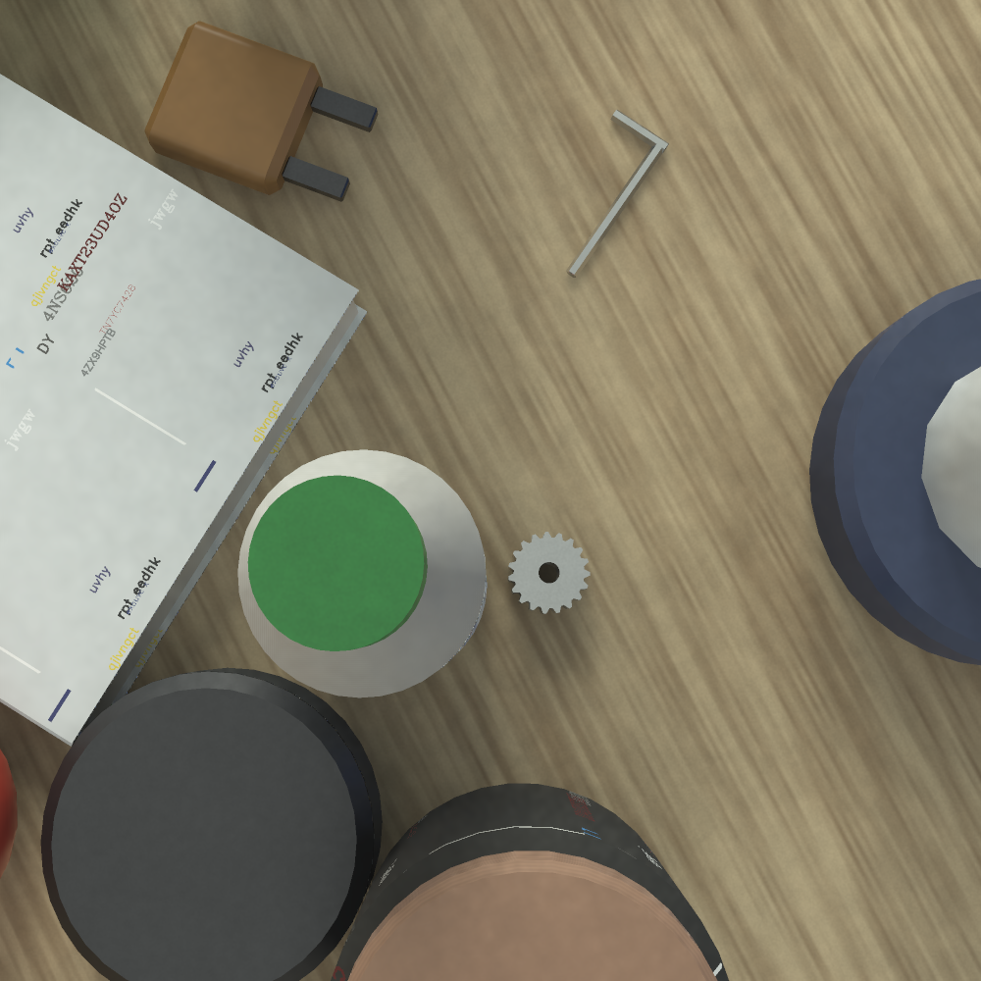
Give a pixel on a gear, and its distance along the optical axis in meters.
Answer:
(561, 563), 0.367 meters

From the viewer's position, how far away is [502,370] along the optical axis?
388mm

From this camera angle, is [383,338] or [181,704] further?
[383,338]

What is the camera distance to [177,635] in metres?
0.381

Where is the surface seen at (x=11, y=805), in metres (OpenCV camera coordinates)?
(-0.123, 0.081, 0.346)

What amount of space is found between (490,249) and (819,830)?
18.9cm

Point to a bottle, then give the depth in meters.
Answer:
(362, 574), 0.230 meters

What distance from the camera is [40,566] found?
1.168ft

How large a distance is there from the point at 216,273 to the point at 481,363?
7.8cm

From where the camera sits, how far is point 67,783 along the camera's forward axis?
34.2cm

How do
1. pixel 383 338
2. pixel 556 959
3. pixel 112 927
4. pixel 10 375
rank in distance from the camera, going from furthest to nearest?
1. pixel 383 338
2. pixel 10 375
3. pixel 112 927
4. pixel 556 959

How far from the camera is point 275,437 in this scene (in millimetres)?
379

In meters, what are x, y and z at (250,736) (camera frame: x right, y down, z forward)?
(-0.061, 0.062, 0.343)

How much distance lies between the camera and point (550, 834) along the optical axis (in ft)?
0.947

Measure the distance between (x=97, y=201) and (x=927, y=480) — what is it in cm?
23.2

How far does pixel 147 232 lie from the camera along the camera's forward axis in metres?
0.365

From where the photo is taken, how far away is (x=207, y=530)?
35.8cm

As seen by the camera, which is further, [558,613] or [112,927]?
[558,613]

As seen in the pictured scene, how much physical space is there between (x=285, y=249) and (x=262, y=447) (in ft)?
0.178
